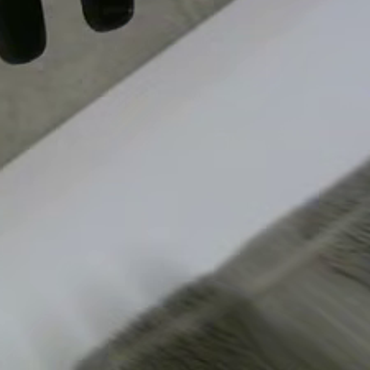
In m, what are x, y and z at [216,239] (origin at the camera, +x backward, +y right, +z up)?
(-0.292, 0.013, -0.025)

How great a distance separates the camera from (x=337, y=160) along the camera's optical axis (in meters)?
0.295

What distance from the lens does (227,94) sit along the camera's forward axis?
0.438 meters

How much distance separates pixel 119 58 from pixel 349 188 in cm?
38.9

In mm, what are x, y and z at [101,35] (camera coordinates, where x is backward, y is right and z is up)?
(-606, -79, 138)

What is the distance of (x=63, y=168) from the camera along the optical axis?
0.490 metres

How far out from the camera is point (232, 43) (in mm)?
529

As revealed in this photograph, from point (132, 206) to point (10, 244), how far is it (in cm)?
10.2

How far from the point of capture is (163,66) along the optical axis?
58.3 cm

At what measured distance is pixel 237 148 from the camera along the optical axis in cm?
35.8

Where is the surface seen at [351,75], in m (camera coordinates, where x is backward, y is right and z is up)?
(-0.364, 0.088, 0.059)

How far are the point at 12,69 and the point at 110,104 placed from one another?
0.316ft

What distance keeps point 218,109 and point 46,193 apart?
5.44 inches

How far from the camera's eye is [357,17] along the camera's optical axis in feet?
1.415

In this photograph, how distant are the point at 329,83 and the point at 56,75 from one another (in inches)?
11.98

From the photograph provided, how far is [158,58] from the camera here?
2.026 ft

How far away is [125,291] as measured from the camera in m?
0.293
